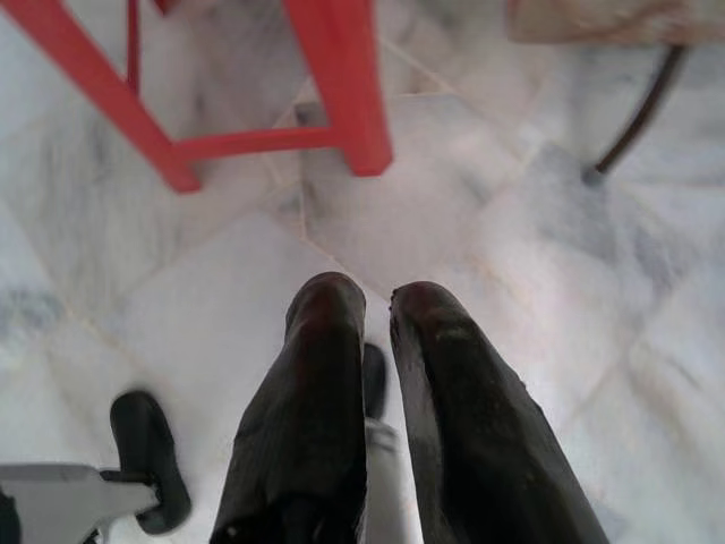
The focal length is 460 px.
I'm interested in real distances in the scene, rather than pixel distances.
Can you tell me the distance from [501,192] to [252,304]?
398 millimetres

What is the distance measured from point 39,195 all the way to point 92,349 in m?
0.255

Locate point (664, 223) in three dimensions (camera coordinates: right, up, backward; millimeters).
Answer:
(434, 61, -655)

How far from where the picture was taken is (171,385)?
65.5 cm

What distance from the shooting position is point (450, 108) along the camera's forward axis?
0.686m

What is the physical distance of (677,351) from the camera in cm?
63.5

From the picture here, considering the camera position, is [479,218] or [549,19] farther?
[479,218]

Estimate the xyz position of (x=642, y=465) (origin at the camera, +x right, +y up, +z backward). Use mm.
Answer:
(379, -269, -616)

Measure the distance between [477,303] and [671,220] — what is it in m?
0.304

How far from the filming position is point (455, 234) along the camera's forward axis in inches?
26.18

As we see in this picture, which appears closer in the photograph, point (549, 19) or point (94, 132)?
point (549, 19)

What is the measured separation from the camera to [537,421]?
0.065 metres

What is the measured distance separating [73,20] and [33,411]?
0.561 meters

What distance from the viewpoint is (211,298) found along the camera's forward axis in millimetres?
667

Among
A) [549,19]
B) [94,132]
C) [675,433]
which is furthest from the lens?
[94,132]

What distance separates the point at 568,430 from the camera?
626 millimetres

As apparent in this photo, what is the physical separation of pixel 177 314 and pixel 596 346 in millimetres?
600

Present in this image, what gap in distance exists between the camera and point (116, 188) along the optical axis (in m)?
0.696

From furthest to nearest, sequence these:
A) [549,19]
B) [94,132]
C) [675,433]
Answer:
[94,132]
[675,433]
[549,19]

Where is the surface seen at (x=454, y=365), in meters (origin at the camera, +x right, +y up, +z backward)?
(0.013, -0.014, -0.066)

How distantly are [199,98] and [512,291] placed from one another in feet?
1.828

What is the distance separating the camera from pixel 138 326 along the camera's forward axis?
66.9 cm

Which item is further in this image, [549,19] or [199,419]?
[199,419]
